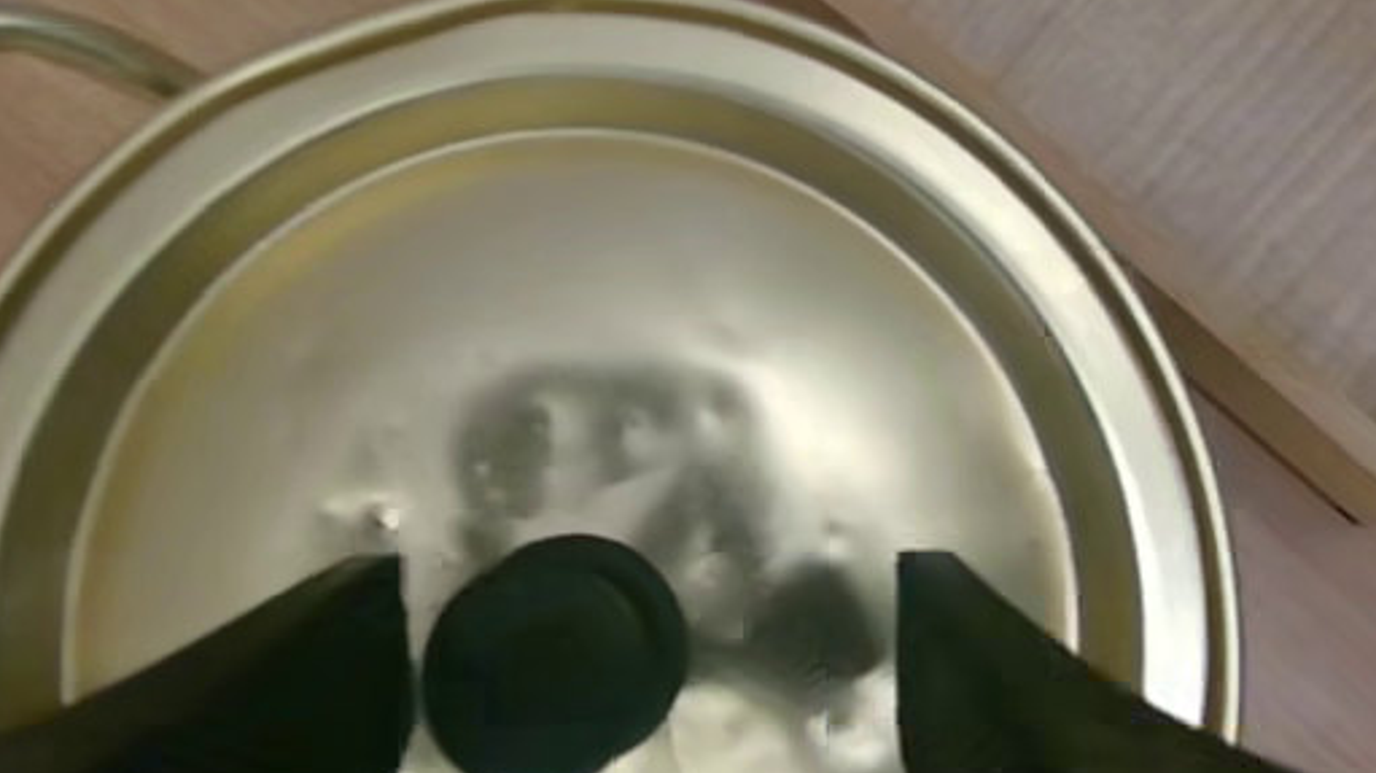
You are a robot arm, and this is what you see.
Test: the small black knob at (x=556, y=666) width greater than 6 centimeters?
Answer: no
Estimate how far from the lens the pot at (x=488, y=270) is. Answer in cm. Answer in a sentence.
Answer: From the lens, the pot at (x=488, y=270) is about 14 centimeters away.
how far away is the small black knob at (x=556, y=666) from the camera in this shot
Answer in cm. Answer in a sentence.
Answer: Along the camera's viewing axis, the small black knob at (x=556, y=666) is 11 centimeters out.
